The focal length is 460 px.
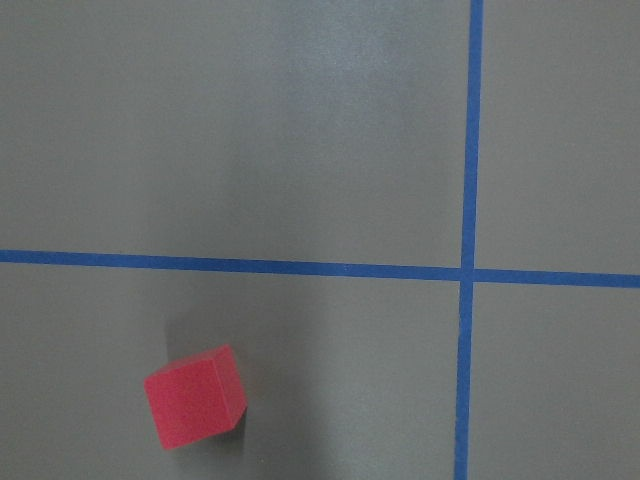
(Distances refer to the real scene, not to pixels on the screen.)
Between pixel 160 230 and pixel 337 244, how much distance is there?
0.14m

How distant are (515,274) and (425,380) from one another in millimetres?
104

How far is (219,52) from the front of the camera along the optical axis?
0.36 m

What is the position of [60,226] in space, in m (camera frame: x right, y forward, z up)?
(-0.203, 0.361, 0.009)

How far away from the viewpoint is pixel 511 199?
1.141ft

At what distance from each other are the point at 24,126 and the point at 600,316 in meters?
0.47

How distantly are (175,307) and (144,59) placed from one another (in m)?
0.20

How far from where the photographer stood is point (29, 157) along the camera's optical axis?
36.4 cm

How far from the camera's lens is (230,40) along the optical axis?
0.36 metres

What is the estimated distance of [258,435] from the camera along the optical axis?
35.1cm

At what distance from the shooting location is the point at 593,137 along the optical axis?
347 millimetres

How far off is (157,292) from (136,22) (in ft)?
0.70

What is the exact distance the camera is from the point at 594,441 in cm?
34.0

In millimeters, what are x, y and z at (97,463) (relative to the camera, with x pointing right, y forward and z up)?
(-172, 354, -174)

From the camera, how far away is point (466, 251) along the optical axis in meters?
0.35

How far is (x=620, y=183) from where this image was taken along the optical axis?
34.5cm

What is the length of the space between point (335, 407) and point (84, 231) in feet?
0.78

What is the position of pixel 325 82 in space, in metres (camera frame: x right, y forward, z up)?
(0.004, 0.356, 0.120)
